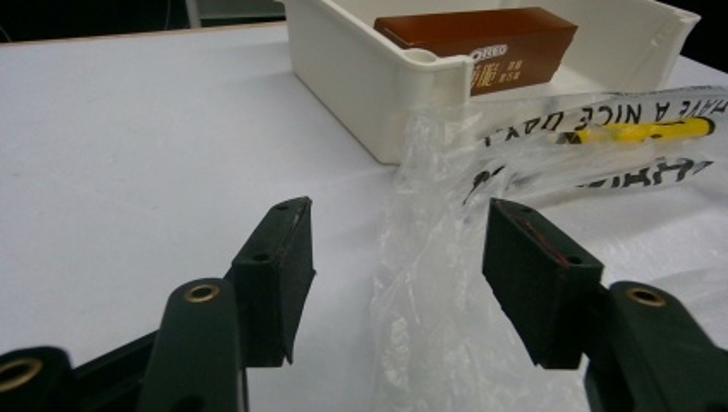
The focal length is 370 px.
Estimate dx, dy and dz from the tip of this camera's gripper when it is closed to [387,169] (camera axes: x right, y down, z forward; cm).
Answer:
(0.5, -3.0, 12.9)

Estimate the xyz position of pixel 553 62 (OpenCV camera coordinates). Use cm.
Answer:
(18.0, -13.5, 34.8)

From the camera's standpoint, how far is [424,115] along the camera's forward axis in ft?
0.629

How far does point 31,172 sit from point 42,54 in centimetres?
15.8

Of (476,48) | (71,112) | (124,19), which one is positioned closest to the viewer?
(71,112)

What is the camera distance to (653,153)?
0.218m

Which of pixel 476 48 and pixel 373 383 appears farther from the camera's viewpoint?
pixel 476 48

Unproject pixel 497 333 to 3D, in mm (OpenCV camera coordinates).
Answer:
(61, 58, 166)

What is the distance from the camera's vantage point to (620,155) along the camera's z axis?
0.208m

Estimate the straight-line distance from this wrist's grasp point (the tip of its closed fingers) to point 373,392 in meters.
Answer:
0.073

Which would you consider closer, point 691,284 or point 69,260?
point 69,260

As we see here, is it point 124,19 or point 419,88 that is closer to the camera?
point 419,88

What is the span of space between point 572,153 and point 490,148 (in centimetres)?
4.7

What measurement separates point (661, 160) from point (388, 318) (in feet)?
0.648

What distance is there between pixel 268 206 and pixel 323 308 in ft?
0.226

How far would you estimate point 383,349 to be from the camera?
0.511ft

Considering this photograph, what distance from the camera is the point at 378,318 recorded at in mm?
166

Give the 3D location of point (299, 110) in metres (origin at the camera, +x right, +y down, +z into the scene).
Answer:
(-0.047, -0.071, 0.279)

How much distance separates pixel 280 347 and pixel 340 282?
4.19 inches

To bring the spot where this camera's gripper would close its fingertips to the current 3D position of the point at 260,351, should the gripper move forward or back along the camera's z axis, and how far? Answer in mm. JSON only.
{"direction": "back", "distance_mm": 40}

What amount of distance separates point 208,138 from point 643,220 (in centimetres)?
28.5

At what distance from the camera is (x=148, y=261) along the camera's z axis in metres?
0.173

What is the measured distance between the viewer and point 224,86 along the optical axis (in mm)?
291

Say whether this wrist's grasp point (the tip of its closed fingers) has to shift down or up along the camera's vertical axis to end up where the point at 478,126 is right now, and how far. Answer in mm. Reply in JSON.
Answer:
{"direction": "up", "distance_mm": 49}

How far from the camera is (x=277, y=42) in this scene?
0.363 metres

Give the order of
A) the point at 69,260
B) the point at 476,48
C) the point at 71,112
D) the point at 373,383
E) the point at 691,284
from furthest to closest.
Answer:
the point at 476,48 > the point at 71,112 > the point at 691,284 > the point at 69,260 > the point at 373,383

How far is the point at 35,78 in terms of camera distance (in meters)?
0.271
